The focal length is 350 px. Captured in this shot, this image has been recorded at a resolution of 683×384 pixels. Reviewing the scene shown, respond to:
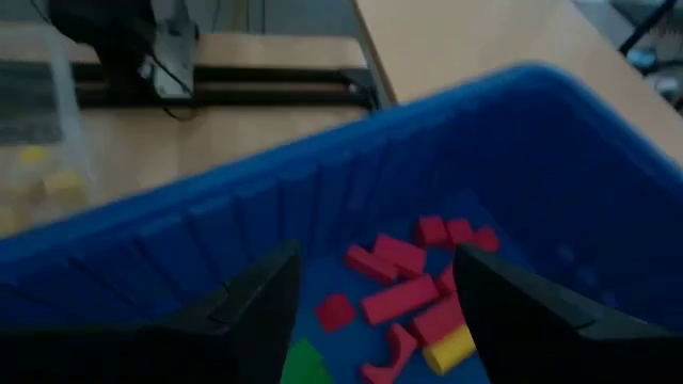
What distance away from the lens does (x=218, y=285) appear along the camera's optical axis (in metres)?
0.327

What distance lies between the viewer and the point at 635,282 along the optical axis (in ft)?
1.130

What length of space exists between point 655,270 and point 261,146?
476 mm

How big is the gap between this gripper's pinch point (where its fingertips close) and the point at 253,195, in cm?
15.0

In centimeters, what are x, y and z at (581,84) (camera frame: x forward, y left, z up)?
(33.9, -23.4, 10.8)

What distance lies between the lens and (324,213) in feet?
1.062

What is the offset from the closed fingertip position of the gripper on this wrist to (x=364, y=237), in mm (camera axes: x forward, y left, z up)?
(318, -14, -35)

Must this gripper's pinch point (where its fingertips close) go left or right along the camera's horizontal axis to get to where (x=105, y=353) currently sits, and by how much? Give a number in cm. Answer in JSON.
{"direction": "left", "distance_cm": 3.5}

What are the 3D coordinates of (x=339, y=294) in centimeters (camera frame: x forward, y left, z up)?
(38.9, 0.5, -11.4)

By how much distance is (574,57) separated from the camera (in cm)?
88.2

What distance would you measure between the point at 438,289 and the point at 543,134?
0.208 metres

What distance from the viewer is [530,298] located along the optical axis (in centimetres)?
6.7

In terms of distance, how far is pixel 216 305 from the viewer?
6.5 cm

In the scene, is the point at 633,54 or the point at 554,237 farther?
the point at 633,54

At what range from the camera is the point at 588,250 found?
376mm

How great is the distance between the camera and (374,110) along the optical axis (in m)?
0.587

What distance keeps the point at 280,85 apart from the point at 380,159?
0.344 m

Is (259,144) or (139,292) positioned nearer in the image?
(139,292)

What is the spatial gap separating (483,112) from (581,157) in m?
0.115

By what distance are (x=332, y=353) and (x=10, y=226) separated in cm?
37.7

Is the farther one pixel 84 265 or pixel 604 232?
pixel 604 232

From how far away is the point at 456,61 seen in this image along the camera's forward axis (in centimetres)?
75.1

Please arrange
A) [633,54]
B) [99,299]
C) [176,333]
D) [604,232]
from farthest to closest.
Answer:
1. [633,54]
2. [604,232]
3. [99,299]
4. [176,333]

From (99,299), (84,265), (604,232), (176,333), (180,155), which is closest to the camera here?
(176,333)

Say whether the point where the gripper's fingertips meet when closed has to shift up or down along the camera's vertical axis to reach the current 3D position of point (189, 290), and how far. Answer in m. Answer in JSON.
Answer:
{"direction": "down", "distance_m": 0.068}

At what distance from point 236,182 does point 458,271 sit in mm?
172

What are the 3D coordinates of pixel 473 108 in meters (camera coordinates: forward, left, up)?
(0.315, -0.118, 0.078)
